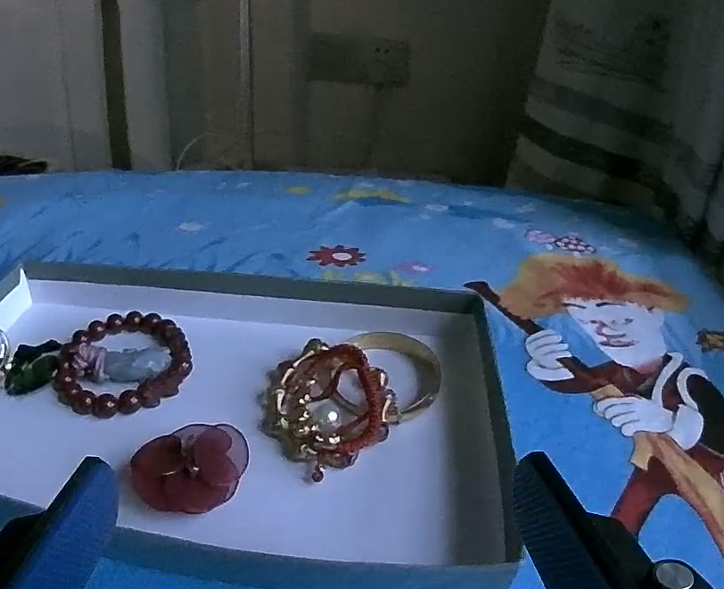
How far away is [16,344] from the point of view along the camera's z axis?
0.940 ft

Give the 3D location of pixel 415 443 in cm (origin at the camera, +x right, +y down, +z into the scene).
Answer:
(2.6, 6.9, 25.2)

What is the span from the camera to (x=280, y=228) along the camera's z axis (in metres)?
0.442

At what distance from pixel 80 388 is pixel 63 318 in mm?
80

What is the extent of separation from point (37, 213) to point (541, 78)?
64.7cm

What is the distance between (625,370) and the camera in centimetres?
31.4

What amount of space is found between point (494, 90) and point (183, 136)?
0.582 m

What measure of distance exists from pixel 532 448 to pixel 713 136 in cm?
38.1

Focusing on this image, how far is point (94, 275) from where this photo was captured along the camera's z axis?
12.43 inches

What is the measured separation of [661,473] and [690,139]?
0.410m

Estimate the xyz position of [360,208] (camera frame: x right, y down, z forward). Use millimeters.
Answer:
(-1, -76, 484)

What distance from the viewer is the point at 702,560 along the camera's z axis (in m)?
0.197

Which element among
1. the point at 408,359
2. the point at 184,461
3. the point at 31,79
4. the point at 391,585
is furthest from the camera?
the point at 31,79

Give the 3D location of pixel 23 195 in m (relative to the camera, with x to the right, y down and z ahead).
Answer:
(-0.337, -0.104, 0.472)

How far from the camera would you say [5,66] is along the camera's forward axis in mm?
873

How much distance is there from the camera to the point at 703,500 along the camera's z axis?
0.747ft

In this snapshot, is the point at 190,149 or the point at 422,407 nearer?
the point at 422,407

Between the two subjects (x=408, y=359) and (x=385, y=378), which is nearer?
(x=385, y=378)

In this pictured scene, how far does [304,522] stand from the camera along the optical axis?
21.2cm

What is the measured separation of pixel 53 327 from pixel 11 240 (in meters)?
0.162

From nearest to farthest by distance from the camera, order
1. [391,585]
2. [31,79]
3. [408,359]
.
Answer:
[391,585], [408,359], [31,79]

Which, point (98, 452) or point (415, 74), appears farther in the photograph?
point (415, 74)

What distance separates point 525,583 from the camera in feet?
0.634
